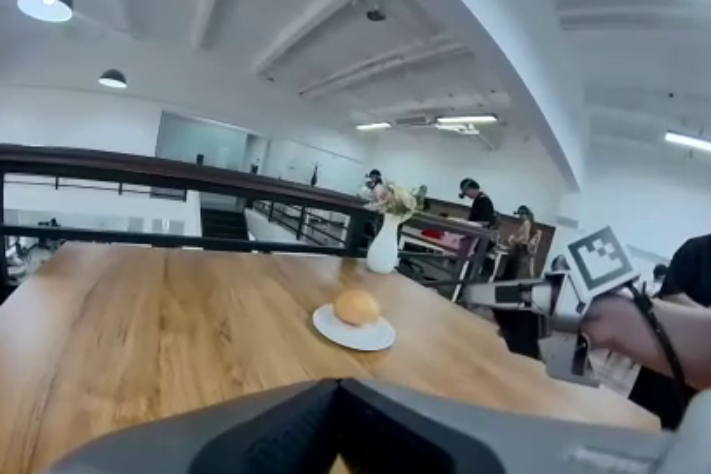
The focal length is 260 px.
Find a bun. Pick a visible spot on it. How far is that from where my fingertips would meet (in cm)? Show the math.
Where the fingertips would meet: pixel (347, 365), depth ~ 11.0 cm
Bun: pixel (359, 309), depth ~ 45.3 cm
Ahead = object depth - fingertip depth = 45.3 - 11.0 = 34.3 cm
Right of the fingertips ~ 4.6 cm
Down from the fingertips ~ 6.2 cm
Straight-line distance = sqrt(ahead**2 + right**2 + down**2) = sqrt(34.3**2 + 4.6**2 + 6.2**2) = 35.2 cm
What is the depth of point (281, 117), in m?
6.00
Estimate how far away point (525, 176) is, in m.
4.02
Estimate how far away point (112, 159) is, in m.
0.59
